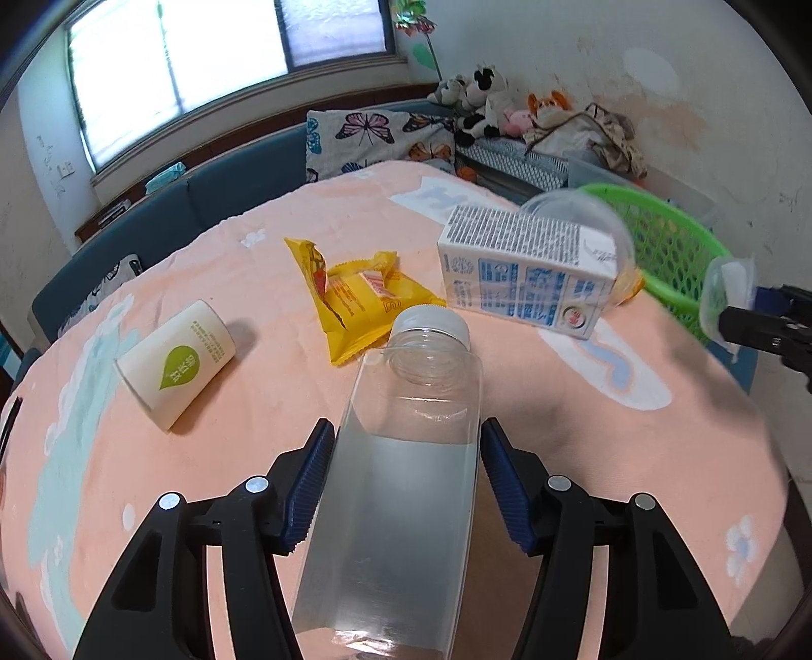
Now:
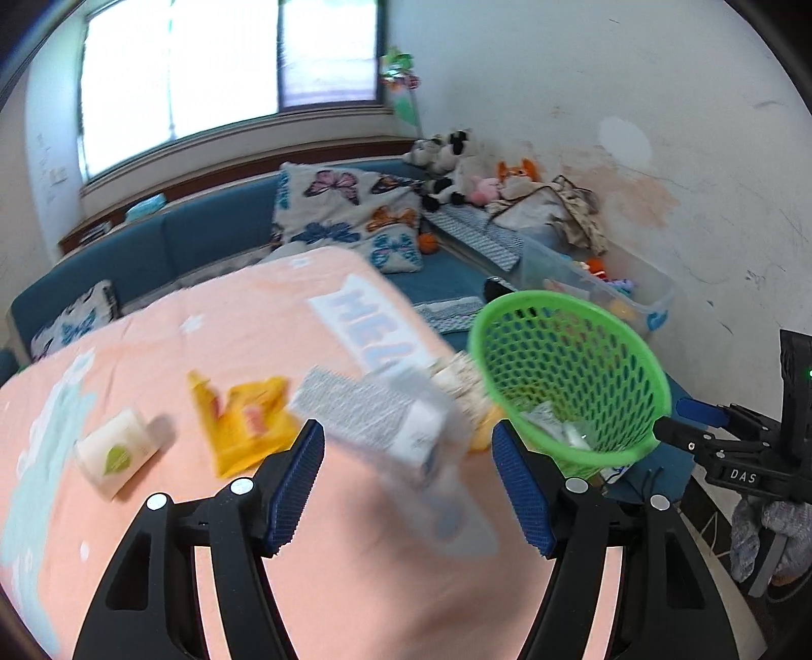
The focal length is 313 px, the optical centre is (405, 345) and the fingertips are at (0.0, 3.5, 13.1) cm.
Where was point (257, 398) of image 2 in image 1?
[371, 268]
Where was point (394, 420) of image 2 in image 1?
[568, 242]
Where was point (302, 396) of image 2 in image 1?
[453, 230]
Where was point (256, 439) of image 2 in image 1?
[386, 300]
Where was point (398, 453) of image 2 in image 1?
[588, 268]
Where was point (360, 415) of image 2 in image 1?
[530, 240]
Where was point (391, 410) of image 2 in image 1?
[561, 235]
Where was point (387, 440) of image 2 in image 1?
[571, 259]
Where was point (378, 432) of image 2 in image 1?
[557, 253]
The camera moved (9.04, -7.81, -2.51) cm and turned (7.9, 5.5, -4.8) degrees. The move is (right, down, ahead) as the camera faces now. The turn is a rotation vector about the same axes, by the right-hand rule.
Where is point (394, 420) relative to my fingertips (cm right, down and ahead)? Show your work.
Match in image 1: (568, 242)
Lens distortion: too large to triangulate
Estimated depth: about 19.5 cm
Right of the camera = (x - centre x) * depth / focal length = (394 - 405) * 19.5 / 313 = -0.7 cm
Down from the camera = (y - centre y) * depth / focal length = (420 - 345) * 19.5 / 313 = 4.7 cm
From the fingertips = (right, down, depth) - fingertips = (-0.7, 4.7, 19.5) - (0.0, 3.5, 13.1) = (-0.7, 1.2, 6.4) cm
If I closed now, would that point be between the fingertips? no
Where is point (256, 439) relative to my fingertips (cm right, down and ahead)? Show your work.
Match in image 1: (386, 300)
Lens distortion: too large to triangulate
Estimated depth: about 22.3 cm
Right of the camera: about -12.0 cm
Down from the camera: about 7.6 cm
From the fingertips = (right, down, depth) - fingertips = (-12.0, 7.6, 22.3) - (0.0, 3.5, 13.1) = (-12.0, 4.1, 9.2) cm
If I closed now, would that point be between the fingertips? no
